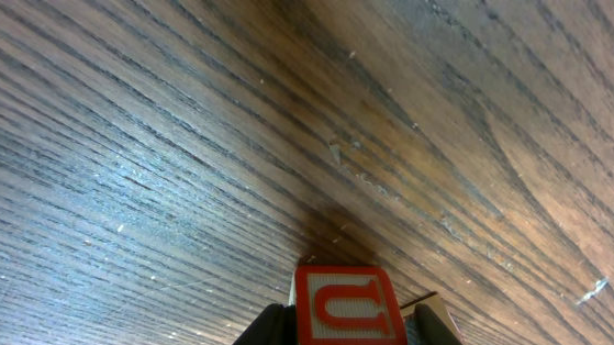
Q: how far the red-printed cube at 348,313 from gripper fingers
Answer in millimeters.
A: Roughly 5 millimeters.
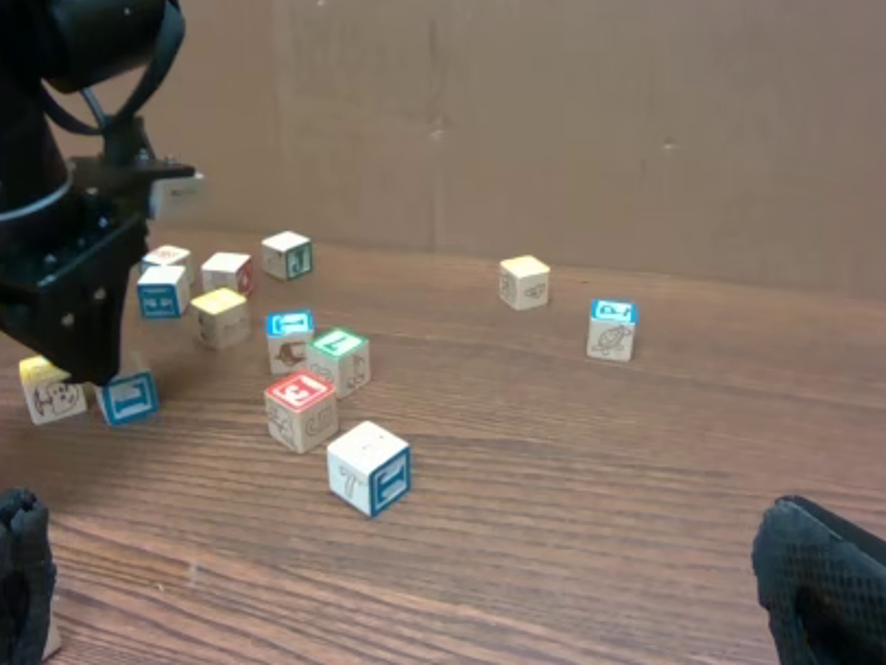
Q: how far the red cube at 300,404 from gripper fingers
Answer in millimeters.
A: Roughly 306 millimeters.
